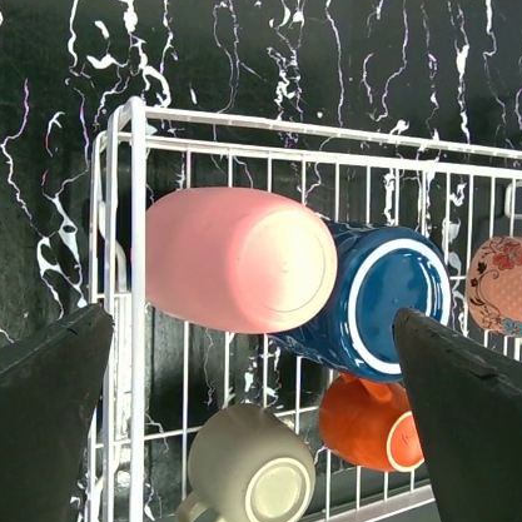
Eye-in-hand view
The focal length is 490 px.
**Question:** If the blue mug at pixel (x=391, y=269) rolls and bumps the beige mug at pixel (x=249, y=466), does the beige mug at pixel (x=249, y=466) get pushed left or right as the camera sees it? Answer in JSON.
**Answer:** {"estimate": "left"}

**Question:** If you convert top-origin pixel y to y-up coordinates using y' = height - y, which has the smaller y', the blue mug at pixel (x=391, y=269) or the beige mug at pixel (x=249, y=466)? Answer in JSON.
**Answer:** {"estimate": "the beige mug"}

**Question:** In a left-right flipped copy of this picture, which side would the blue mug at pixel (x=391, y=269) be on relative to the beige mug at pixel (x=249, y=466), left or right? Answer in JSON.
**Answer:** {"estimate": "left"}

